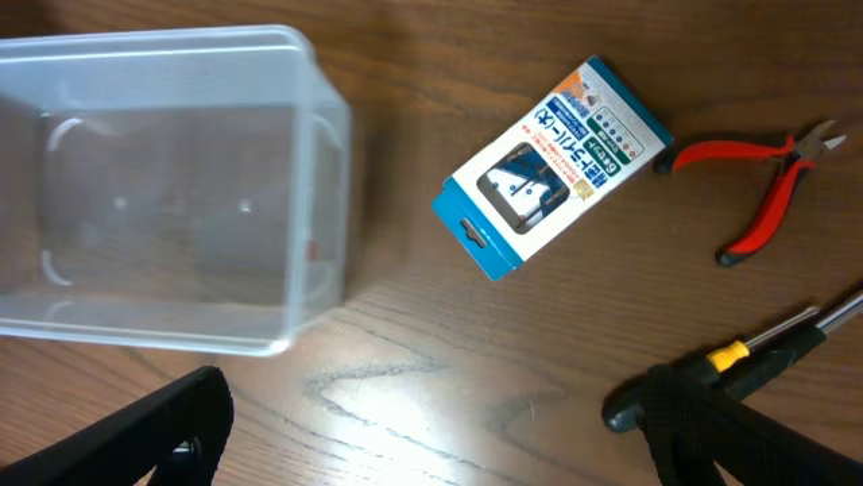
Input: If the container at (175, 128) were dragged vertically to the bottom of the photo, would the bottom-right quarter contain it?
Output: no
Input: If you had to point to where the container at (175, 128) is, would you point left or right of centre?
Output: left
